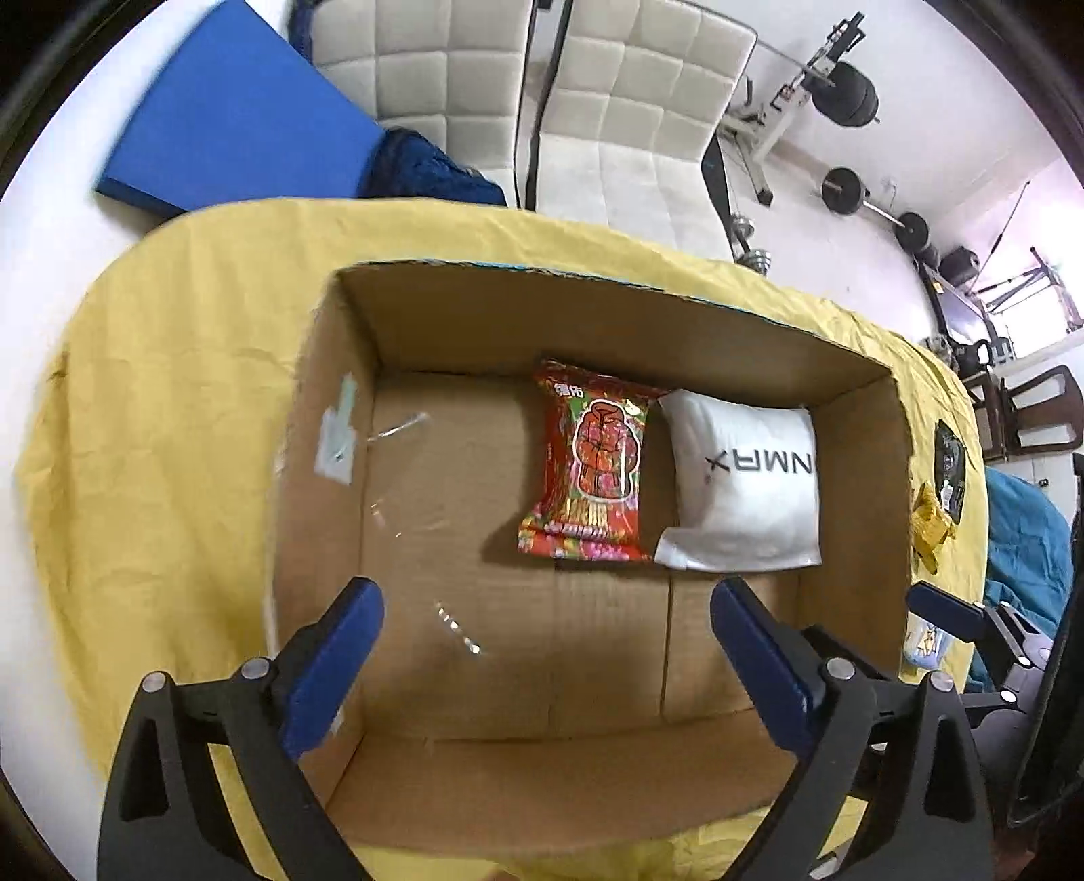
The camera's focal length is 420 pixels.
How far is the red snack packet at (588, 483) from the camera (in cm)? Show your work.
True span ≈ 10.5 cm
Endpoints: (580, 559), (600, 375)
Apparent span = sqrt((600 - 580)^2 + (559 - 375)^2) = 185 px
Distance from the camera = focal length * true span / apparent span = 420 * 10.5 / 185 = 23.8 cm
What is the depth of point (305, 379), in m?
0.142
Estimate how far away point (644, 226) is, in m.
0.691
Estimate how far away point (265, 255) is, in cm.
24.5
